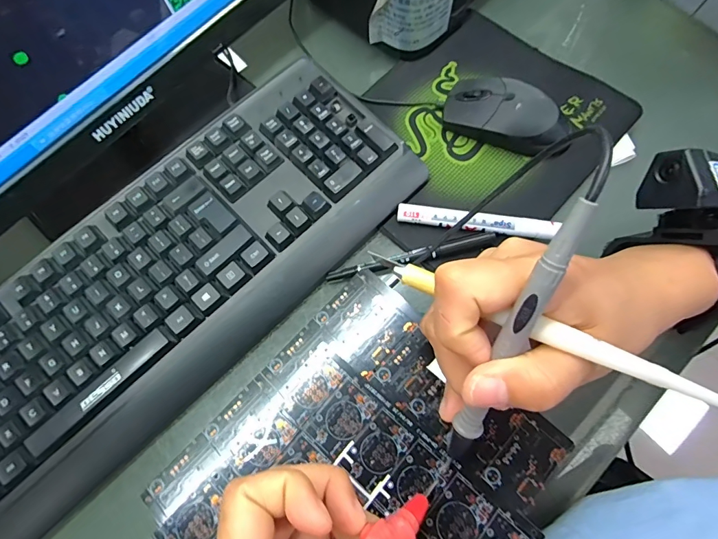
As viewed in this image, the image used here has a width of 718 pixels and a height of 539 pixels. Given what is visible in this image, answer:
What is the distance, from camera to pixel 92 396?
0.944 feet

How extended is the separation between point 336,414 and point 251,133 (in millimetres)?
242

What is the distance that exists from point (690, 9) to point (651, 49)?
0.145 ft

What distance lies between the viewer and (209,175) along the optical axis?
33.4 centimetres

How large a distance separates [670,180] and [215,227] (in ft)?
0.96

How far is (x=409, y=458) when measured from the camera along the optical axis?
210 mm

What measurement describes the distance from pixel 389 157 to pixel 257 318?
6.86 inches

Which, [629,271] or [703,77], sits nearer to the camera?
[629,271]

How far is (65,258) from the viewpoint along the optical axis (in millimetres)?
312

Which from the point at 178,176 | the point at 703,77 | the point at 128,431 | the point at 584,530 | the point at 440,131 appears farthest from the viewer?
the point at 703,77

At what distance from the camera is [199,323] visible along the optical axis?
309mm

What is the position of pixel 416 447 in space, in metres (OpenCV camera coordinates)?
(0.029, 0.091, 0.212)

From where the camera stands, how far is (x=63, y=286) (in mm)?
307

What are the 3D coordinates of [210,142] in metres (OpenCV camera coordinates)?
(-0.123, -0.105, 0.342)

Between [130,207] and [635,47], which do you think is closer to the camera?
[130,207]

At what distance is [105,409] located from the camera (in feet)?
0.96

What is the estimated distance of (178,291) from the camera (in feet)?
1.02

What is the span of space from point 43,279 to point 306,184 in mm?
209

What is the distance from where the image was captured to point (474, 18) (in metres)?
0.43

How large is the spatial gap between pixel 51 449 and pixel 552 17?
692 millimetres

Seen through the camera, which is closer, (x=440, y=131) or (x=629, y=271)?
(x=629, y=271)

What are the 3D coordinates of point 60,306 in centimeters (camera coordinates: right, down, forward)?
(-22.0, 2.8, 30.4)

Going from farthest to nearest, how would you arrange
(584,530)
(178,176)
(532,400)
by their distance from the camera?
1. (178,176)
2. (584,530)
3. (532,400)
